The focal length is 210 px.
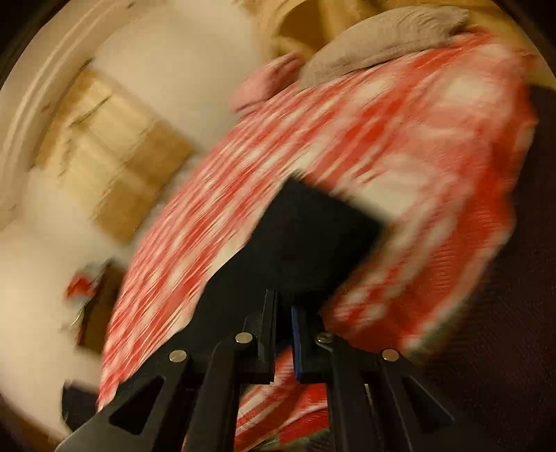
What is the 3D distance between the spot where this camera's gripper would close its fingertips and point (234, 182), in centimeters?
44.5

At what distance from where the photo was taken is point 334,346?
0.067m

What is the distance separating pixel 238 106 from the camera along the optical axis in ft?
3.832

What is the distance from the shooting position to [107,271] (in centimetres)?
197.8

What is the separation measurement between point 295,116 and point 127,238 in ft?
8.131

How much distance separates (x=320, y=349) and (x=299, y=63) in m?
1.328

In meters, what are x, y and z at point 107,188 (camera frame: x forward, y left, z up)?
(1.758, 1.926, 0.568)

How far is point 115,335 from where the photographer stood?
65.2 cm

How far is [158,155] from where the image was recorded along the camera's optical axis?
186.7 centimetres

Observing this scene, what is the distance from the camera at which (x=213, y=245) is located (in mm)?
389

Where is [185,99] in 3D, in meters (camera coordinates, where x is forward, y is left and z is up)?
(1.714, 0.985, 1.457)

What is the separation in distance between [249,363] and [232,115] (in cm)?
240.7

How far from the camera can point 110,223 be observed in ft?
6.328

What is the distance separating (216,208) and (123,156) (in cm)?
209.4

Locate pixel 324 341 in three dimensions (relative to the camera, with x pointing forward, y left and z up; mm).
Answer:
(70, -16, -37)

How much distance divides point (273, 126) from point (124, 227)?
231.3 centimetres

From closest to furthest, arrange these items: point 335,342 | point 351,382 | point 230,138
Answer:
point 351,382, point 335,342, point 230,138

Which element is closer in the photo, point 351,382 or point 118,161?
point 351,382

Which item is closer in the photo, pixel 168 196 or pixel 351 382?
pixel 351 382

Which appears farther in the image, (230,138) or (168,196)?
(168,196)

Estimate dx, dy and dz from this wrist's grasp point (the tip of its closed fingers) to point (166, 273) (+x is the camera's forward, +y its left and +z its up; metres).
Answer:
(0.392, 0.311, -0.058)

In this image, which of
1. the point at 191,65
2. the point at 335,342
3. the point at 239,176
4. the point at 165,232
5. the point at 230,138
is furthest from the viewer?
the point at 191,65

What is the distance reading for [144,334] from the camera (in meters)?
0.425

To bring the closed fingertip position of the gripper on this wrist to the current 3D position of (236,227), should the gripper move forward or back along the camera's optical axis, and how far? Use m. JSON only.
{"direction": "forward", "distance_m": 0.231}

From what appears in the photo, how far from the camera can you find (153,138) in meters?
1.761

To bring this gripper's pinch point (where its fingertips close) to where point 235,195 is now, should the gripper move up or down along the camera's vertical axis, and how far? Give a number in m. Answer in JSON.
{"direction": "up", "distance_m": 0.132}

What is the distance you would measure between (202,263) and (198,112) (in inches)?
83.62
